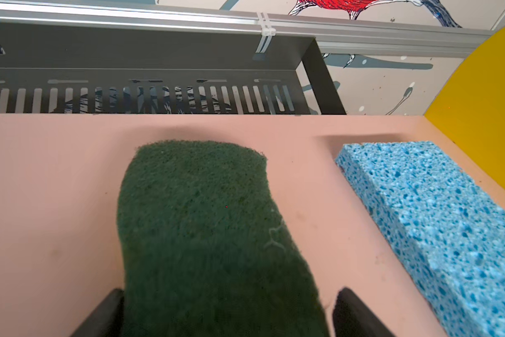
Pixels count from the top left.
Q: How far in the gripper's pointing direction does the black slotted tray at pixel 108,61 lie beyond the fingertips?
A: 24.5 cm
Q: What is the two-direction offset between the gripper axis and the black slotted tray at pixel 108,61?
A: 13.1 cm left / 2.3 cm up
